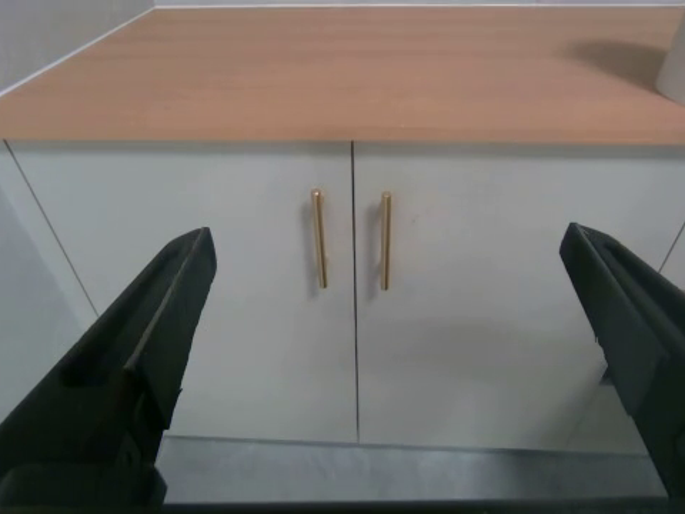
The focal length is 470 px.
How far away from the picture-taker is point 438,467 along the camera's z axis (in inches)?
39.63

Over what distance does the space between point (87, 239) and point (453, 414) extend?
68.4cm

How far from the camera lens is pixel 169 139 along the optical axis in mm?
512

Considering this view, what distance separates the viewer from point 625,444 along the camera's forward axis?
906mm

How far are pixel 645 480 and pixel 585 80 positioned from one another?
2.808ft

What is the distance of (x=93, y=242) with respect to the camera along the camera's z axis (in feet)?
2.075

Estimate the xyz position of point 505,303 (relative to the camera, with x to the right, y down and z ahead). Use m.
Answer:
(0.237, 0.067, 0.674)

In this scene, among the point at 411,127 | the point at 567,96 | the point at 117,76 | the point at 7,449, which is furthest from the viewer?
the point at 117,76

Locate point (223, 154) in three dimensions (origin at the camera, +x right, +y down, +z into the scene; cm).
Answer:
(-13.4, -11.6, 53.4)

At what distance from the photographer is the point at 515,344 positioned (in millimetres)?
735

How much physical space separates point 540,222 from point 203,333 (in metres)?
0.520

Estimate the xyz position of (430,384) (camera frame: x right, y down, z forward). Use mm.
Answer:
(155, 224, 820)

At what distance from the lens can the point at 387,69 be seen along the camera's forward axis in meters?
0.646

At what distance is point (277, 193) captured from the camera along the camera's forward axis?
0.567m

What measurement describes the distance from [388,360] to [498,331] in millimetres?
184

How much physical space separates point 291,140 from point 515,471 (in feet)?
2.863

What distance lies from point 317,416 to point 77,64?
0.710 m

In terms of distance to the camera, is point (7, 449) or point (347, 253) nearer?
point (7, 449)

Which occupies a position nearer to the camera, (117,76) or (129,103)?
(129,103)

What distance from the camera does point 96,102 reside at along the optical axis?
1.872 ft

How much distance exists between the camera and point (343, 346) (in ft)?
2.493

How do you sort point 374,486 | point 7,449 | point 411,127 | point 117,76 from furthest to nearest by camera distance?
point 374,486
point 117,76
point 411,127
point 7,449

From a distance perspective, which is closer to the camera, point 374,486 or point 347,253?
point 347,253
